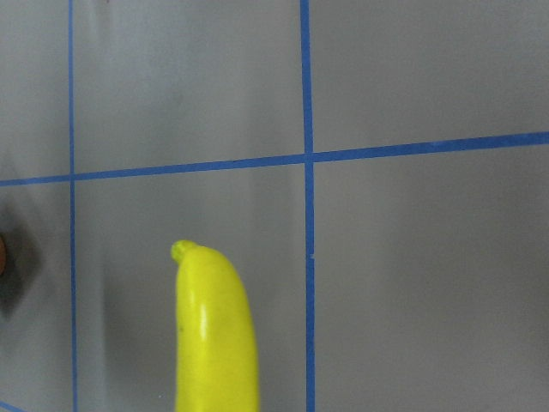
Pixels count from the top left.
How far from the camera would you say the spot at (59, 169) is? Tell me briefly.
Close to 629 millimeters.
How far are the spot at (370, 216) and the spot at (159, 223) from each other? Tell me briefly.
About 283 millimeters.
Hey, which is nearer the camera, the spot at (50, 114) or the spot at (370, 216)? Tell me briefly.
The spot at (370, 216) sits closer.
Which object, the spot at (91, 279) or the spot at (304, 30), has more distance to the camera? Tell me briefly.
I'd go with the spot at (91, 279).
Give the depth of the spot at (358, 88) relative to the camera. Tell me briefly.
About 392 millimeters.
